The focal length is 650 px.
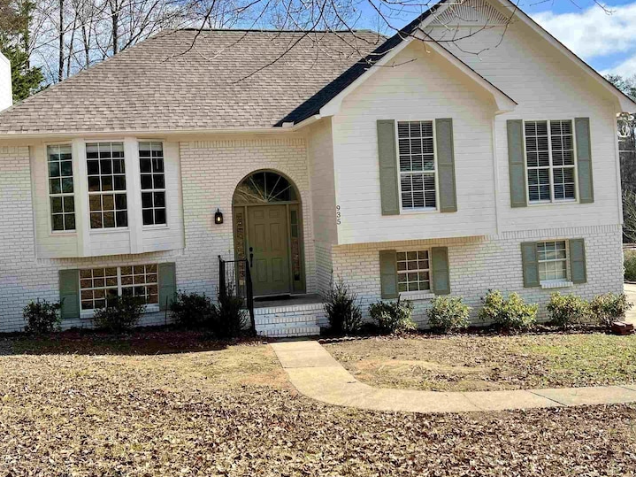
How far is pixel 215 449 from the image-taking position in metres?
6.21

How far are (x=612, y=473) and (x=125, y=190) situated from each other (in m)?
11.2

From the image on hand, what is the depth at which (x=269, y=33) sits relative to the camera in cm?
1804

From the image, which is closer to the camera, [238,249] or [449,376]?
[449,376]

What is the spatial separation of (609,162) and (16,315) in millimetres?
14153

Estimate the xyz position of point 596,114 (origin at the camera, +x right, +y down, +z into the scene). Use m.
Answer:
(6.72, -2.99, 15.57)

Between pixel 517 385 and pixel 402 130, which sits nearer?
pixel 517 385

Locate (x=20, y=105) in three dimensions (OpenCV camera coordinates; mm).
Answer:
(-6669, -2976, 14215)

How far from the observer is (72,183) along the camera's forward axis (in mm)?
13945

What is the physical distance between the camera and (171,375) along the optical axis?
9.76m

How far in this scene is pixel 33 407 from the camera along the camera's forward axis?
7558 mm

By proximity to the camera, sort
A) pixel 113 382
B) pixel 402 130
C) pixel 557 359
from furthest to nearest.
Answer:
pixel 402 130, pixel 557 359, pixel 113 382

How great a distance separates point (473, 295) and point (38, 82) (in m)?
16.8

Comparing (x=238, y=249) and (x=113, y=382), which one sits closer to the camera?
(x=113, y=382)

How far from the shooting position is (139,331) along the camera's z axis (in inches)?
557

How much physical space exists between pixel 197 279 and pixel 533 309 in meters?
7.81

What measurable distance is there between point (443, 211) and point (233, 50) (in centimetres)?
749

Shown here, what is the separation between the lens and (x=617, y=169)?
15.8 m

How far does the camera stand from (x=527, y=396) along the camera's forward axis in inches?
344

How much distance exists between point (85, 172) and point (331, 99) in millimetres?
5530

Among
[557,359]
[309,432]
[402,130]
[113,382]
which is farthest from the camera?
[402,130]

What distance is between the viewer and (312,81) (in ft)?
55.1

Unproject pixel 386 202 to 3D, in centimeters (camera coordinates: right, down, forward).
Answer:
(145, -78, 1382)
